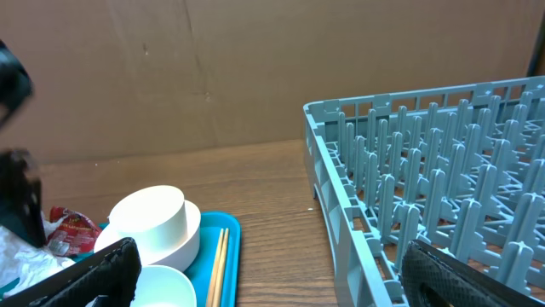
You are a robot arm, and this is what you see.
Verify: the spot at pixel (337, 96) has smaller depth from the camera than the spot at pixel (286, 209).
No
Need depth of the spot at pixel (90, 167) from the camera. (Unit: millimetres) Just the number.
635
Find the distance between the spot at pixel (515, 73) and the camera. (Unit: millimetres) Just the number.
570
What's the distance from my viewpoint to the spot at pixel (334, 244), in millimetres? Just the number.
278
Find the distance between the spot at pixel (341, 286) and the camera. (Unit: millimetres) Just the number.
250
Camera-to-spot at pixel (169, 87) range, in millimetres? Just the number.
585
how far is the spot at pixel (169, 87) from the spot at pixel (334, 244) in real life
(Unit: millimetres) Just the number.
474
